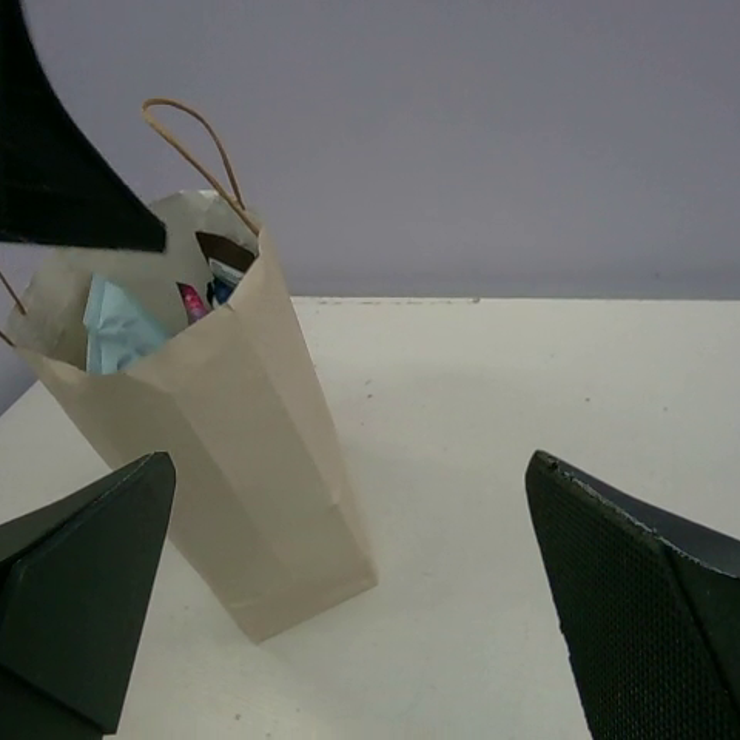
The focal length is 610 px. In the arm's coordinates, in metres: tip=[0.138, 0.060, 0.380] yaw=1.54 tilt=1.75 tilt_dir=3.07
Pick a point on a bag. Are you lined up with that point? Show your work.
Bag: at (227, 400)
Going straight down, the gripper lands: below the image
Error right in the image ≈ -0.110 m
Error up in the image ≈ 0.178 m
Image right, in the arm's axes = (cos(yaw), sin(yaw)) = (cos(1.54), sin(1.54)) = (0.031, 1.000)
Image up, in the arm's axes = (-sin(yaw), cos(yaw)) = (-1.000, 0.031)
Move = error right × image right + error up × image up = -0.110 × (0.031, 1.000) + 0.178 × (-1.000, 0.031) = (-0.181, -0.104) m
Target = tip + move = (0.138, 0.060) + (-0.181, -0.104) = (-0.043, -0.044) m
Length of the move = √((-0.181)² + (-0.104)²) = 0.209 m
Lined up (within 0.02 m)? 0.209 ≥ 0.02, so no
